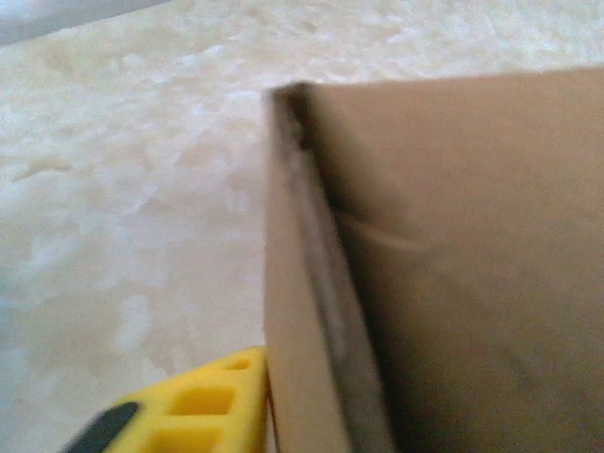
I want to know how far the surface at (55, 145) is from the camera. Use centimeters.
21.2 cm.
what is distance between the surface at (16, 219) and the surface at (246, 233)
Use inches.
4.6 in.
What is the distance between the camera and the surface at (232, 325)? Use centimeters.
17.3 cm.
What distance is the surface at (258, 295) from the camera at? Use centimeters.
18.2 cm.
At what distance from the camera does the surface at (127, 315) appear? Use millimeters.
169 mm.
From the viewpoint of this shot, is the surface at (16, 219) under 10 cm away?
No.
